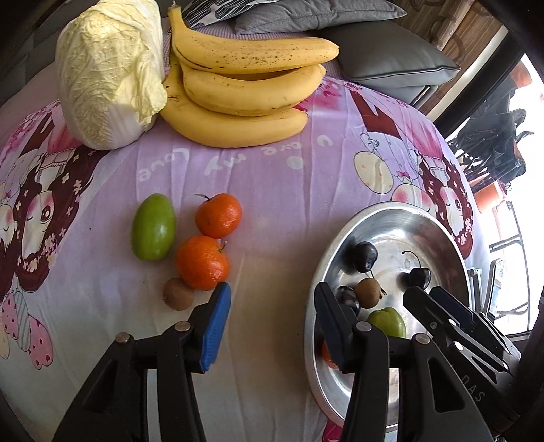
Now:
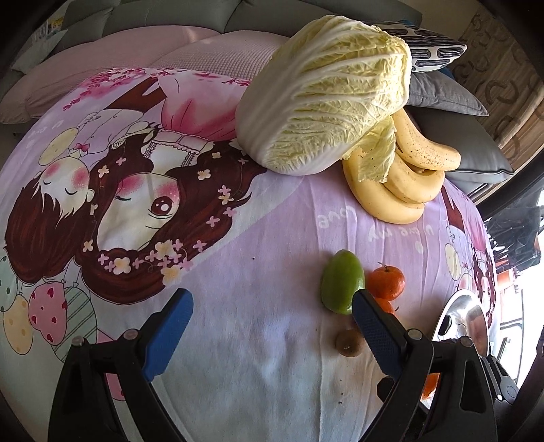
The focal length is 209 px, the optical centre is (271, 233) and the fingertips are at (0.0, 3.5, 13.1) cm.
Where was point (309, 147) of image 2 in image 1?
[98, 121]
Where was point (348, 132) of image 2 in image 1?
[103, 94]
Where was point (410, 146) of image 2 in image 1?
[210, 57]
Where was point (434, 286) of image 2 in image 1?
[332, 206]
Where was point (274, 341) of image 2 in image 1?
[110, 298]
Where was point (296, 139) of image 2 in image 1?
[87, 121]
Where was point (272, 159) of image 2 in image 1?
[95, 143]
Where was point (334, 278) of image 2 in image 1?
[133, 227]
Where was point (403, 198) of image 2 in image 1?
[241, 113]
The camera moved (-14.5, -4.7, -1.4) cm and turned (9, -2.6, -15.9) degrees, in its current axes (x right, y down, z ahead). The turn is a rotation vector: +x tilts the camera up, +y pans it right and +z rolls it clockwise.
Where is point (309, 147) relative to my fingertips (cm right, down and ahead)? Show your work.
In image 1: (98, 121)
Lens distortion: too large to triangulate
Depth ≈ 15.2 cm
Right of the camera ≈ 3.0 cm
Down from the camera ≈ -6.8 cm
Offset = (right, down, depth) − fingertips = (3.0, -6.8, 15.2) − (0.0, 3.5, 13.1) = (3.0, -10.3, 2.1) cm
Between the fingers? no
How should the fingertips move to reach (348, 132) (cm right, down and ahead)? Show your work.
In image 1: (103, 94)
Lens distortion: too large to triangulate
Depth ≈ 12.8 cm
Right of the camera ≈ 5.5 cm
Down from the camera ≈ -7.2 cm
Offset = (right, down, depth) − fingertips = (5.5, -7.2, 12.8) − (0.0, 3.5, 13.1) = (5.5, -10.7, -0.3) cm
Between the fingers? no
